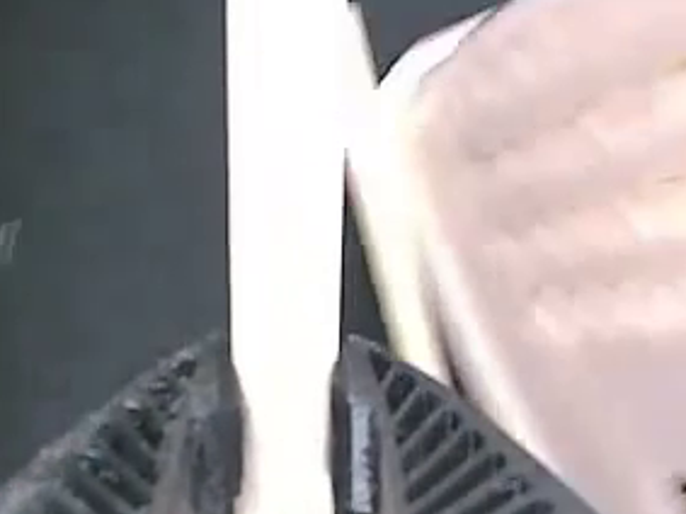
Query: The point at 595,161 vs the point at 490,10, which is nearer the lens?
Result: The point at 595,161
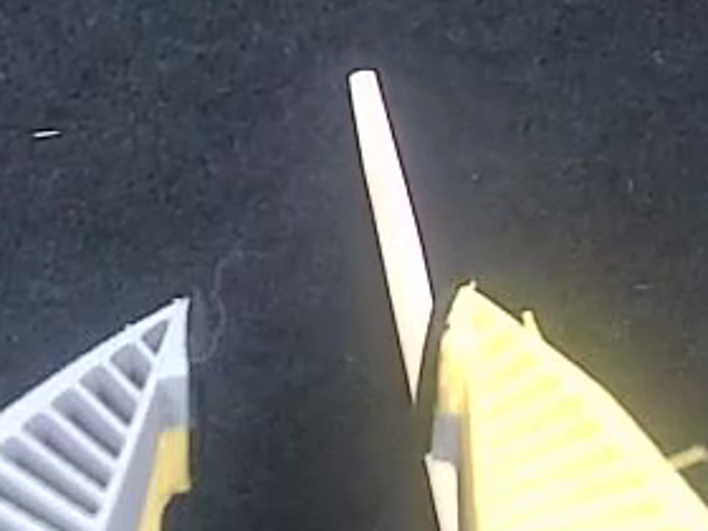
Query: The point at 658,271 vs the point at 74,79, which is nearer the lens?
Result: The point at 74,79
